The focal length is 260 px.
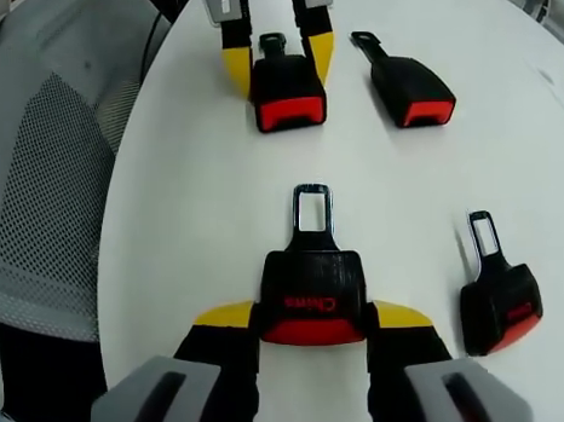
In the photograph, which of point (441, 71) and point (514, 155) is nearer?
point (514, 155)

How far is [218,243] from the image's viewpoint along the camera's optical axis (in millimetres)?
147

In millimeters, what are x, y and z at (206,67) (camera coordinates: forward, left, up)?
(232, 83, 150)

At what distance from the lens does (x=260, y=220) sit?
0.152 meters

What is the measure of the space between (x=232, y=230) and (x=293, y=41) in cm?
22.0

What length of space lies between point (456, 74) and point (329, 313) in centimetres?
28.7

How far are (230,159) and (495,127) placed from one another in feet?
0.815

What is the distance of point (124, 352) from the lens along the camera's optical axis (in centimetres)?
11.8

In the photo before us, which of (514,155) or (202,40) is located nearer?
(514,155)

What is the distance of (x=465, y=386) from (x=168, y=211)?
176mm

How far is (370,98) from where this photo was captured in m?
0.194

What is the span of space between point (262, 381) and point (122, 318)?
92 mm

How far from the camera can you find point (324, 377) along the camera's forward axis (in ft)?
0.361

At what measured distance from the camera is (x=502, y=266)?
0.359ft

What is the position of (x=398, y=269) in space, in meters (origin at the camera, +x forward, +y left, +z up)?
(0.132, -0.066, -0.034)

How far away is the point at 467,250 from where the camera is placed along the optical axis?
0.132 m

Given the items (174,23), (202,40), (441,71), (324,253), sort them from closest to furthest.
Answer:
1. (324,253)
2. (441,71)
3. (202,40)
4. (174,23)

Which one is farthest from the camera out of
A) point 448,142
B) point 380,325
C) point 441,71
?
point 441,71

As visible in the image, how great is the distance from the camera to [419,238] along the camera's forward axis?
0.139m

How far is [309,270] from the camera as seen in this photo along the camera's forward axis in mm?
118

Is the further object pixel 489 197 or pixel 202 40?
pixel 202 40

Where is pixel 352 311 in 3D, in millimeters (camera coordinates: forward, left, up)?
(105, -31, -45)

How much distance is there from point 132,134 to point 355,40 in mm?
255
